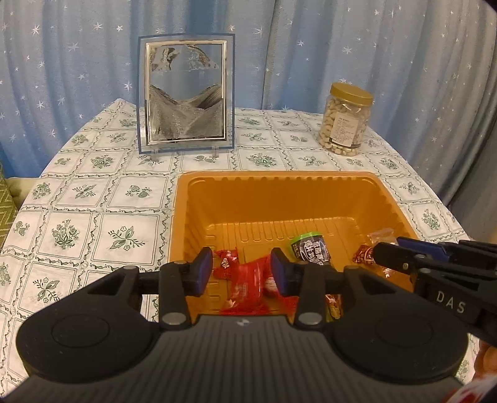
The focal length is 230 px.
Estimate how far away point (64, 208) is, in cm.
28.0
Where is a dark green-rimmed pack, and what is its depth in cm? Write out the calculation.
Pixel: (310, 249)
Edge pixels: (294, 256), (326, 245)
Apparent size = sqrt((326 - 294)**2 + (256 - 245)**2) = 34 px
Real size ~ 4.0 cm
Distance = focal length * real size / apparent size = 230 * 4.0 / 34 = 27.1 cm
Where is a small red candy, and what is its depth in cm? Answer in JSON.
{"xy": [225, 263], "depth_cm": 23.9}
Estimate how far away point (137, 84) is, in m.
0.340
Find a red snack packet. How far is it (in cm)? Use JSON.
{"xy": [248, 288], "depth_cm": 20.3}
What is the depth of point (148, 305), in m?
0.206
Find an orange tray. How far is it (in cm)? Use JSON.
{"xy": [279, 192], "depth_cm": 28.6}
